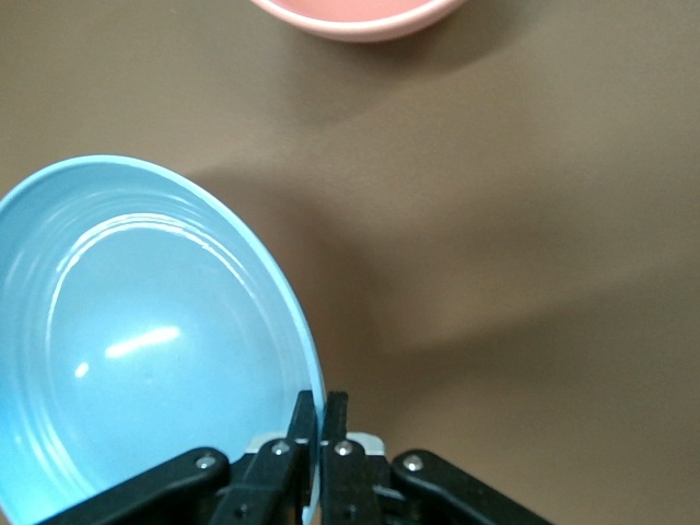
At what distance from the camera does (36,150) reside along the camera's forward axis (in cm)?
24.8

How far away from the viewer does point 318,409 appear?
0.482 feet

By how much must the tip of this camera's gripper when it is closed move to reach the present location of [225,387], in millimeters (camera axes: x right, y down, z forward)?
(-51, 0, 41)

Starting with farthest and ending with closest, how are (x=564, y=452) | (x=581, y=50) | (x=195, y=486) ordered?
(x=564, y=452) → (x=581, y=50) → (x=195, y=486)

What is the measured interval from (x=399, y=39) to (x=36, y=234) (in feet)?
0.655

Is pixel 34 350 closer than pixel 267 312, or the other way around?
pixel 267 312

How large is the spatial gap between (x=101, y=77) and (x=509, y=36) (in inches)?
8.54

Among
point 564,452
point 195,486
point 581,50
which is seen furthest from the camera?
point 564,452

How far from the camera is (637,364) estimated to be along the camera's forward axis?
203mm

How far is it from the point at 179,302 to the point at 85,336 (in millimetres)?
58

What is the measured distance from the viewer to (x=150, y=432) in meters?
0.215

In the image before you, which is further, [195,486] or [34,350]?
[34,350]

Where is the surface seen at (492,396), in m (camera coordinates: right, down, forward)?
(0.072, 0.068, 0.218)

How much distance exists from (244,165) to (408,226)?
93mm

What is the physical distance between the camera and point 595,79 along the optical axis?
19.1 centimetres

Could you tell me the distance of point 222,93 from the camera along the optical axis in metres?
0.221

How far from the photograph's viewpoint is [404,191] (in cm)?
21.3

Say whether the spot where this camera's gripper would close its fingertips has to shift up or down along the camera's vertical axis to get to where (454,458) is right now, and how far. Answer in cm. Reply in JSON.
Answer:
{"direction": "down", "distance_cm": 4.5}

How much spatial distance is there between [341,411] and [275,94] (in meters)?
0.159

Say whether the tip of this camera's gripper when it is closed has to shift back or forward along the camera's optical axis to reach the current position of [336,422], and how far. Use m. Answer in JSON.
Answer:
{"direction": "back", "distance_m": 0.029}

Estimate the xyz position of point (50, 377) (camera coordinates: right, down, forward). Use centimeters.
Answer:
(-15.9, 6.0, 22.1)

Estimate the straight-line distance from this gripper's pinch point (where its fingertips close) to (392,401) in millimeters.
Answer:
73

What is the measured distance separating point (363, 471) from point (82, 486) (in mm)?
182

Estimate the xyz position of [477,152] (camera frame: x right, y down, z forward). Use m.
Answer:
(0.060, -0.054, 0.204)

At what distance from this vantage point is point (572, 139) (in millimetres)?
196

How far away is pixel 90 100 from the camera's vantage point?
0.778 feet
